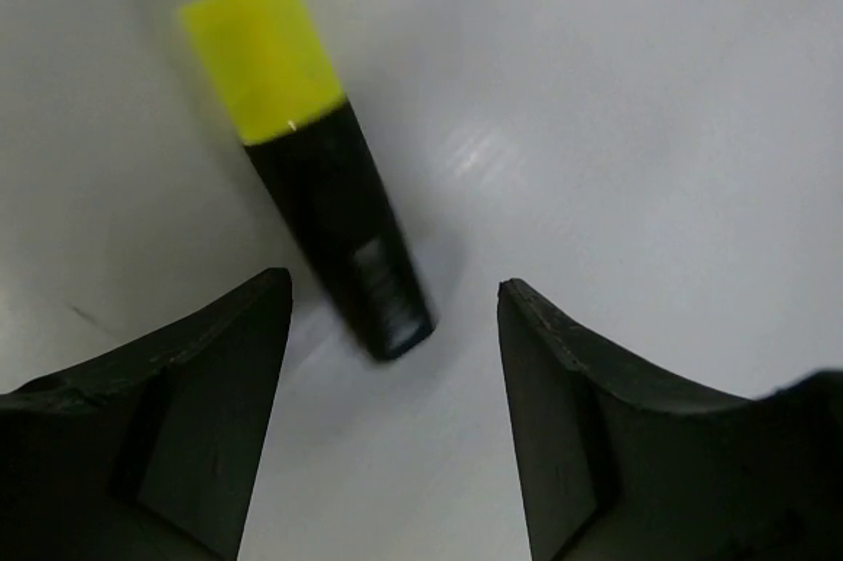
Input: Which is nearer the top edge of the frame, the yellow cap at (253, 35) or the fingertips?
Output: The yellow cap at (253, 35) is closer to the top edge than the fingertips.
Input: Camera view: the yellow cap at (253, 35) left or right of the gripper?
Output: Left, judging by the image.
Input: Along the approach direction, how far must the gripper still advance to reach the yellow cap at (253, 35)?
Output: The yellow cap at (253, 35) is 26 mm ahead.
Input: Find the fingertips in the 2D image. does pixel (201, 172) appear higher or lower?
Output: Pixel (201, 172) is higher in the 2D image.
